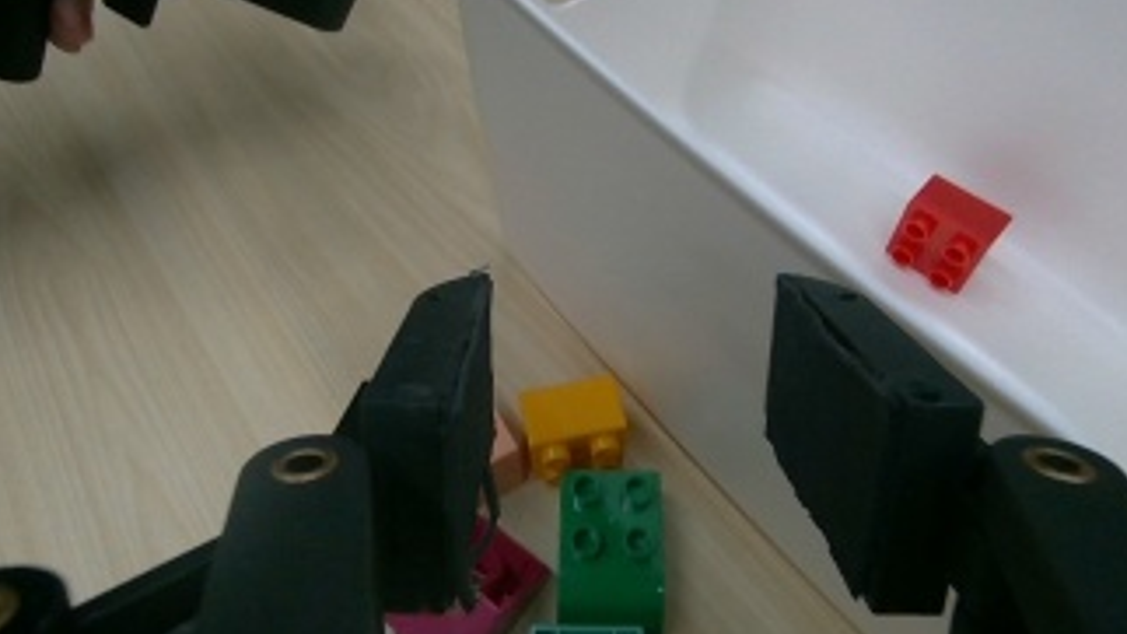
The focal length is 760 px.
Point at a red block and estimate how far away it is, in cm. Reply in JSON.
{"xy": [950, 225], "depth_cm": 27.2}
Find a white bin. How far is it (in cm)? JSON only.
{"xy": [1016, 29], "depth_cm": 26.4}
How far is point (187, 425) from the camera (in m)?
0.275
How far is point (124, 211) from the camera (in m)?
0.332
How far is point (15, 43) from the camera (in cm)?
28.2
